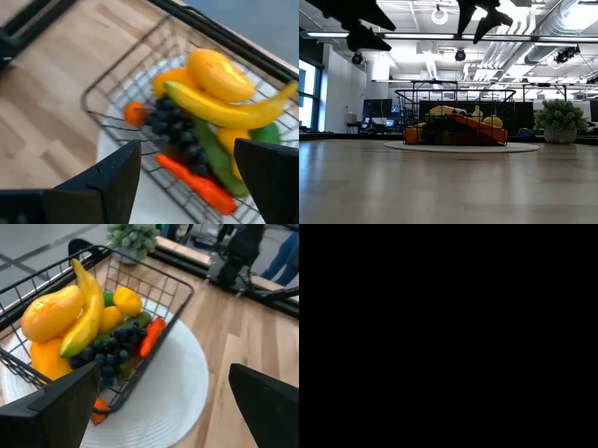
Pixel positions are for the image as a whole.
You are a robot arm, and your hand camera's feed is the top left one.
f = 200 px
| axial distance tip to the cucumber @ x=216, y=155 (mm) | 184 |
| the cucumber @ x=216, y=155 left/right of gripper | right |
